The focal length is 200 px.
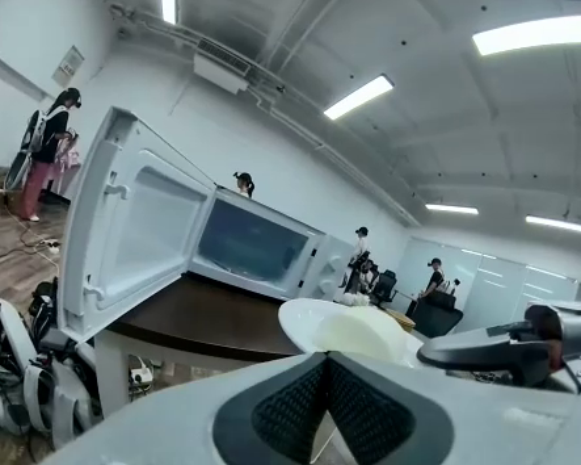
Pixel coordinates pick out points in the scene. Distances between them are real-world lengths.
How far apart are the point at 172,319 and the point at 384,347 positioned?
0.331 metres

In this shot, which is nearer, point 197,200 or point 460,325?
point 197,200

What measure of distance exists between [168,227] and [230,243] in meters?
0.230

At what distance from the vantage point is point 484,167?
9.187 feet

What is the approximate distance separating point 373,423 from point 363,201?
16.033 ft

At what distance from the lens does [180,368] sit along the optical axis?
1.001 meters

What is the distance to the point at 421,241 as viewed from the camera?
473.6 cm

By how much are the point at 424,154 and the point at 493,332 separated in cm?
470.4

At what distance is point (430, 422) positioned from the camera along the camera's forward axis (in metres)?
0.033

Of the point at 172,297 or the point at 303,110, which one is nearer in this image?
the point at 172,297

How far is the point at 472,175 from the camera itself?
3.223 m

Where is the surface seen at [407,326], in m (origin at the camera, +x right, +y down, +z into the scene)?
(0.505, 0.412, 0.712)

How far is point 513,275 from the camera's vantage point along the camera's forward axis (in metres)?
2.541

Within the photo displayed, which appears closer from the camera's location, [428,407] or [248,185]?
[428,407]

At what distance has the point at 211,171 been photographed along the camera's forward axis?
3.466 m

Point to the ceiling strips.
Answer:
(555, 34)

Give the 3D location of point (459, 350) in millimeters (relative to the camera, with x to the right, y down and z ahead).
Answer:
(129, 91, 102)

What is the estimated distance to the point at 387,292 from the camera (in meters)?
4.435
